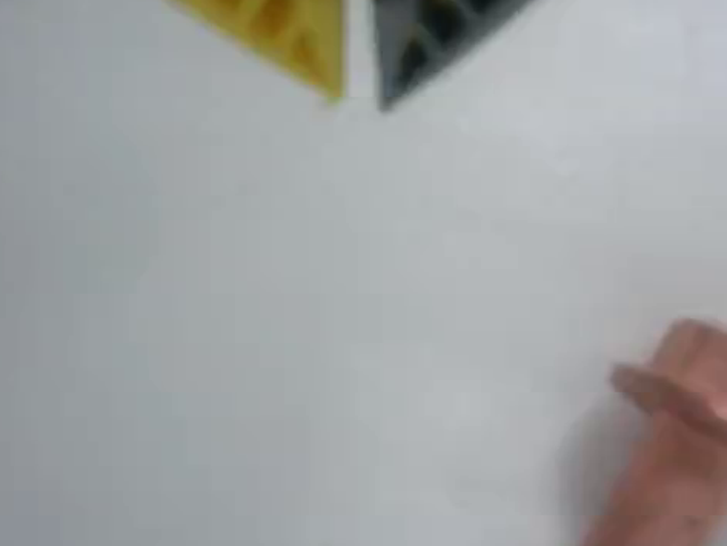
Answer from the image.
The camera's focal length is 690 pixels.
Work out how far point <292, 465> is from the camera's viewpoint.
[1] 18.1 cm [2] 36.4 cm
Answer: 1
Say whether point <710, 22> is located less than 8 cm from the camera that shot this.
[1] Yes [2] No
Answer: 2
Find the depth of point <507, 166>.
[1] 8.0 cm [2] 17.3 cm
Answer: 2
Along the viewing direction, how far away is point <14, 539>?
[1] 18.4 cm [2] 12.9 cm
Answer: 1
how far away is point <532, 97> from the camera in this shot
[1] 17.2 cm [2] 40.8 cm [3] 26.5 cm [4] 11.1 cm
Answer: 1
how far point <710, 22> from point <292, 465>
[1] 15.2 cm [2] 21.7 cm
Answer: 1
